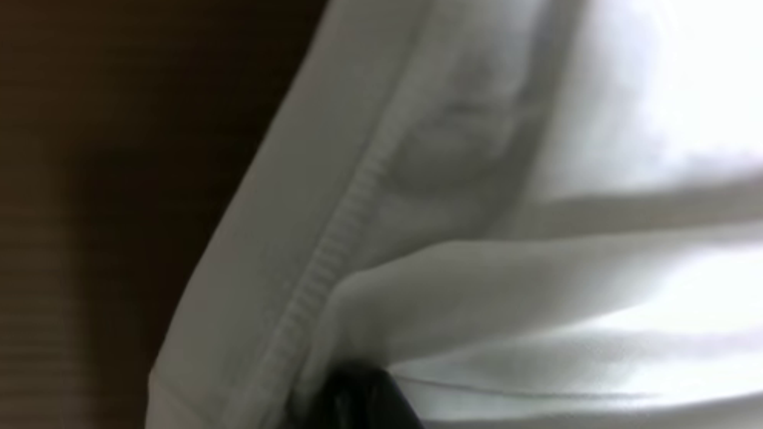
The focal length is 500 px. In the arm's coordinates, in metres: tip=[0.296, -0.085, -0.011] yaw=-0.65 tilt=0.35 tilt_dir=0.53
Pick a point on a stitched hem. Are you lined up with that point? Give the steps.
Stitched hem: at (326, 272)
Where the gripper would land: (352, 389)
Gap right in the picture ≈ -0.005 m
Gap up in the picture ≈ 0.024 m
Picture right, in the arm's axes = (cos(yaw), sin(yaw)) = (cos(-0.65), sin(-0.65)) = (0.796, -0.605)
Picture up, in the arm's axes = (-sin(yaw), cos(yaw)) = (0.605, 0.796)
Move = gap right × picture right + gap up × picture up = -0.005 × (0.796, -0.605) + 0.024 × (0.605, 0.796) = (0.011, 0.022) m
Target = tip + move = (0.296, -0.085) + (0.011, 0.022) = (0.307, -0.063) m
Distance to move = √(0.011² + 0.022²) = 0.025 m
Lined up (within 0.02 m)? 0.025 ≥ 0.02, so no
